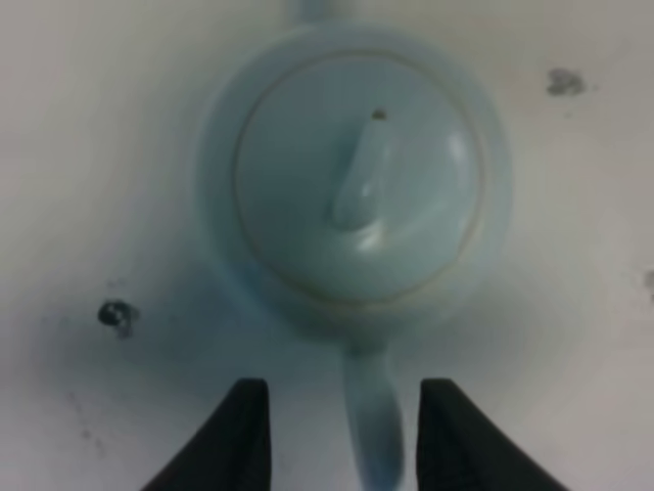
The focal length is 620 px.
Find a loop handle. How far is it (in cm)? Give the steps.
Location: (375, 423)
Endpoints: (348, 424), (401, 415)
Span in pixels = √((401 - 348)² + (424 - 415)²) = 54 px
Actual span ≈ 1.7 cm
Depth = focal length · actual span / span in pixels = 620 · 1.7 / 54 = 19.5 cm
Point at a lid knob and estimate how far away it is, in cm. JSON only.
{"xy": [360, 184], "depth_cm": 18.9}
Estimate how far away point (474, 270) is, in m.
0.19
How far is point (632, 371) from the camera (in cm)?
20.0
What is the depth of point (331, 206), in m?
0.19
